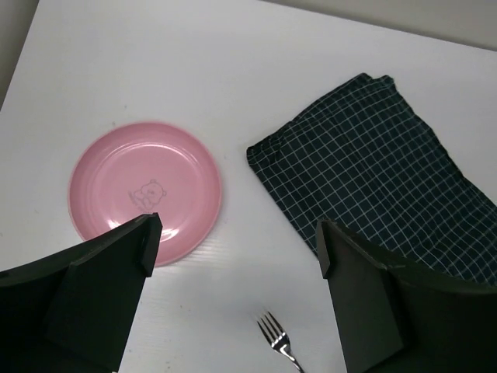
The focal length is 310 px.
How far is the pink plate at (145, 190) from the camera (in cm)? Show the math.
Actual size ~ 20.2 cm
Opposite edges: (77, 163), (217, 214)
Size in pixels = sqrt((217 - 77)**2 + (214 - 163)**2) = 149 px
Distance from the camera = focal length * actual size / size in pixels = 310 * 20.2 / 149 = 42.0 cm
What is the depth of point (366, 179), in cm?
47.3
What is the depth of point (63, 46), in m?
0.46
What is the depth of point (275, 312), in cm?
41.5
